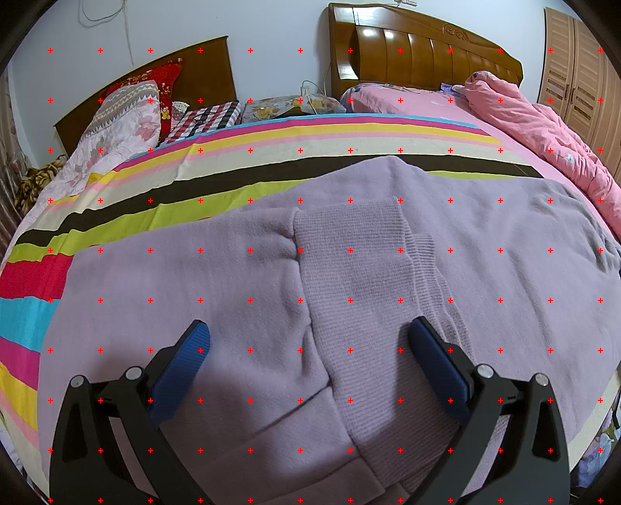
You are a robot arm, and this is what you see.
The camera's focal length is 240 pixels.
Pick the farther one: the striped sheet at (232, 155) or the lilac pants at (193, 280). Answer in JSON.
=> {"result": "striped sheet"}
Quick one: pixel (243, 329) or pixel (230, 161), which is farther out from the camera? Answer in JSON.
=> {"result": "pixel (230, 161)"}
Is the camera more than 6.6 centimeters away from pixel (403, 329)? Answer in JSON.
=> {"result": true}
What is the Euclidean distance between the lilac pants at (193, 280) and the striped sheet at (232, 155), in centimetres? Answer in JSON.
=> {"result_cm": 21.2}
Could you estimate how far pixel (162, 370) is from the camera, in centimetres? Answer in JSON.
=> {"result_cm": 6.7}
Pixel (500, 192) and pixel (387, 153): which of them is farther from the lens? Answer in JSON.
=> {"result": "pixel (387, 153)"}
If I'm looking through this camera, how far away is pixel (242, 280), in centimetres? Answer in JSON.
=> {"result_cm": 11.7}
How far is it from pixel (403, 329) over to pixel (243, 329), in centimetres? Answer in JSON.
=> {"result_cm": 7.3}
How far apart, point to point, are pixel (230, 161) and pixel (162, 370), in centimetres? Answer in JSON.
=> {"result_cm": 25.4}
